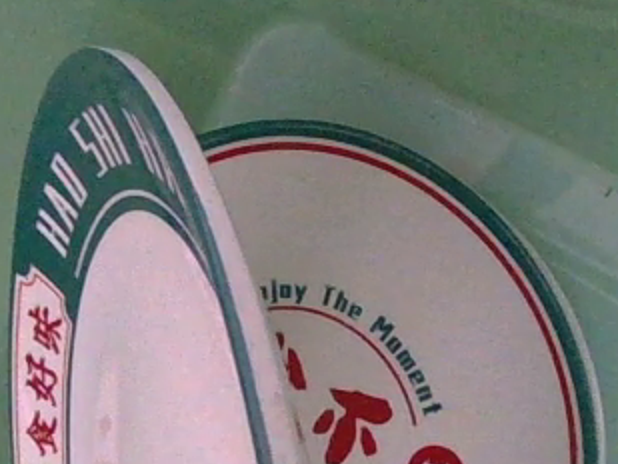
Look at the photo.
Q: Is it more than 90 mm from the camera to the surface at 615,51?
A: yes
Q: Is the separation between the teal-rimmed plate at pixel 159,449 and the camera under 260 mm?
A: yes
Q: Estimate depth: the surface at 179,255. Measure in mm.
A: 134
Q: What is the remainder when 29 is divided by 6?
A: The remainder is 5, because 6 times 4 is 24 and 29 minus 24 is 5.
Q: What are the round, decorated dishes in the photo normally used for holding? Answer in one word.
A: Food
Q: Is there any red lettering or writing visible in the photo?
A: Yes, there is.
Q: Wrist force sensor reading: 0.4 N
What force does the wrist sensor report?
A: 0.4 N
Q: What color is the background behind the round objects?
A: The background is a pale, muted green.
Q: how far between the surface at 615,51 and the teal-rimmed plate at pixel 159,449
Measure in mm.
A: 160
